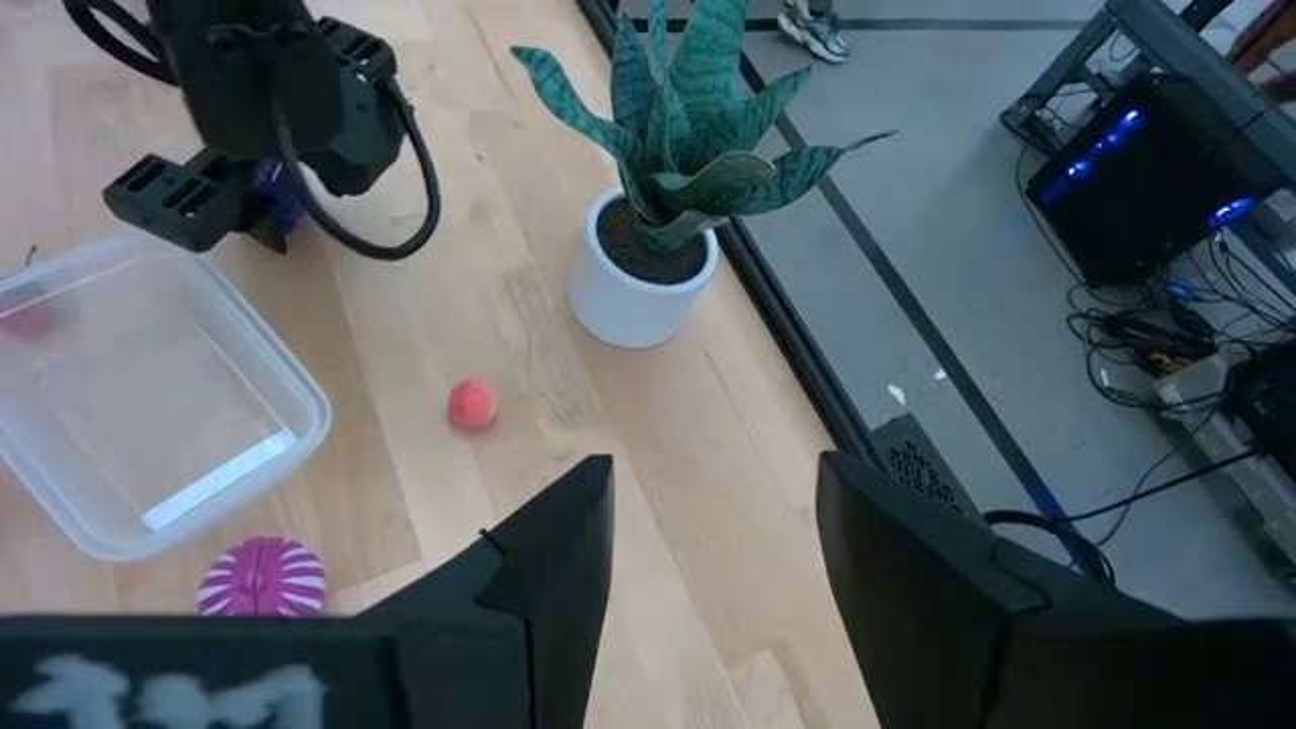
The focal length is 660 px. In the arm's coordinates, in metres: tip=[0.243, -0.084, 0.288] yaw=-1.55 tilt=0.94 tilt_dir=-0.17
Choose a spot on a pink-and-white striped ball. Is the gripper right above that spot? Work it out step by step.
Pink-and-white striped ball: pixel (264, 580)
Where the gripper would land: (530, 680)
Offset right in the image ≈ -0.135 m
Offset up in the image ≈ 0.035 m
Image right, in the arm's axes = (cos(yaw), sin(yaw)) = (cos(-1.55), sin(-1.55)) = (0.021, -1.000)
Image up, in the arm's axes = (-sin(yaw), cos(yaw)) = (1.000, 0.021)
Move = offset right × image right + offset up × image up = -0.135 × (0.021, -1.000) + 0.035 × (1.000, 0.021) = (0.032, 0.136) m
Target = tip + move = (0.243, -0.084) + (0.032, 0.136) = (0.275, 0.052) m
Distance to move = √(0.032² + 0.136²) = 0.140 m
Lined up (within 0.02 m)? 0.140 ≥ 0.02, so no
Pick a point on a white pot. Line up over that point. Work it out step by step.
White pot: pixel (632, 312)
Where the gripper would land: (530, 680)
Offset right in the image ≈ 0.043 m
Offset up in the image ≈ 0.225 m
Image right, in the arm's axes = (cos(yaw), sin(yaw)) = (cos(-1.55), sin(-1.55)) = (0.021, -1.000)
Image up, in the arm's axes = (-sin(yaw), cos(yaw)) = (1.000, 0.021)
Move = offset right × image right + offset up × image up = 0.043 × (0.021, -1.000) + 0.225 × (1.000, 0.021) = (0.226, -0.038) m
Target = tip + move = (0.243, -0.084) + (0.226, -0.038) = (0.469, -0.122) m
Distance to move = √(0.226² + (-0.038)²) = 0.229 m
Already lined up (within 0.02 m)? 0.229 ≥ 0.02, so no
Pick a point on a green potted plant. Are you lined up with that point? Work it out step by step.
Green potted plant: pixel (681, 132)
Where the gripper would land: (530, 680)
Offset right in the image ≈ 0.044 m
Offset up in the image ≈ 0.274 m
Image right, in the arm's axes = (cos(yaw), sin(yaw)) = (cos(-1.55), sin(-1.55)) = (0.021, -1.000)
Image up, in the arm's axes = (-sin(yaw), cos(yaw)) = (1.000, 0.021)
Move = offset right × image right + offset up × image up = 0.044 × (0.021, -1.000) + 0.274 × (1.000, 0.021) = (0.275, -0.038) m
Target = tip + move = (0.243, -0.084) + (0.275, -0.038) = (0.518, -0.122) m
Distance to move = √(0.275² + (-0.038)²) = 0.278 m
Lined up (within 0.02 m)? 0.278 ≥ 0.02, so no
